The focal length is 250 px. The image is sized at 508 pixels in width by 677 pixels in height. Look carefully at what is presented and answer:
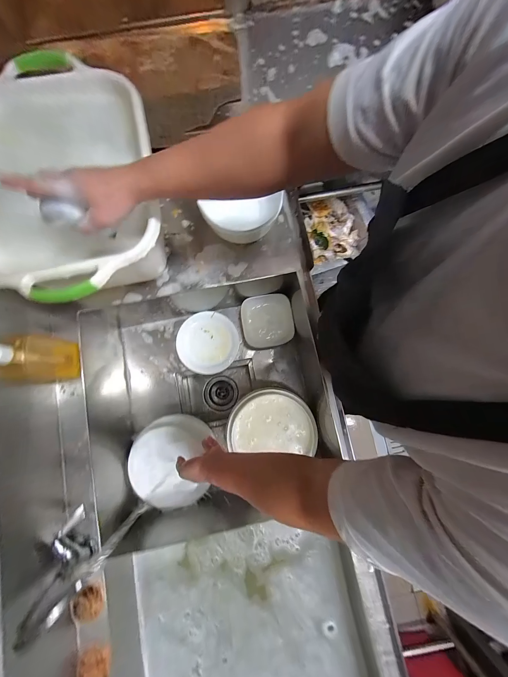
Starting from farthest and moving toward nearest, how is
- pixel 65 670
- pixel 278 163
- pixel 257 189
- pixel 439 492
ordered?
pixel 65 670
pixel 257 189
pixel 278 163
pixel 439 492

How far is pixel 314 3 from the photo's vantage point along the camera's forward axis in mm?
706

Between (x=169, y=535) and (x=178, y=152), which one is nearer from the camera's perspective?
(x=178, y=152)

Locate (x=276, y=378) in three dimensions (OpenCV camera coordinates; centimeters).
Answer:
(7.0, 12.6, 77.6)

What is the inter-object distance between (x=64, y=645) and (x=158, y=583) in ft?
0.63

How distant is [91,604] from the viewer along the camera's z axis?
1.585 feet

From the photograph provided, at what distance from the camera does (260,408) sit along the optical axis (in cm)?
70.8

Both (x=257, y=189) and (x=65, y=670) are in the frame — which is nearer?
(x=257, y=189)

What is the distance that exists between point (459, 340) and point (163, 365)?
0.78 m

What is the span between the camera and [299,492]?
1.142ft

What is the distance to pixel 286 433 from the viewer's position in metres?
0.69

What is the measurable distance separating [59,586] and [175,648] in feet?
1.27

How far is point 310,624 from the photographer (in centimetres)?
60.7

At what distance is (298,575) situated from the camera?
23.84 inches

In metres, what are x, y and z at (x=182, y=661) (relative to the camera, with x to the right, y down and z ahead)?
(-0.171, 0.778, 0.591)

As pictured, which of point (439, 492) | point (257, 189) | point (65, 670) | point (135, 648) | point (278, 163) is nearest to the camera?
point (439, 492)

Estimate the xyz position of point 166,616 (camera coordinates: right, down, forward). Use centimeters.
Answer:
(-21.2, 67.4, 59.6)

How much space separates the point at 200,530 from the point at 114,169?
0.70 metres

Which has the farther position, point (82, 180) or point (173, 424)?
point (173, 424)

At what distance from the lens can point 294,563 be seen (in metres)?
0.61

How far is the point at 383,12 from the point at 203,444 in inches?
52.99

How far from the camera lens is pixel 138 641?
594 millimetres

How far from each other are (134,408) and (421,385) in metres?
0.76
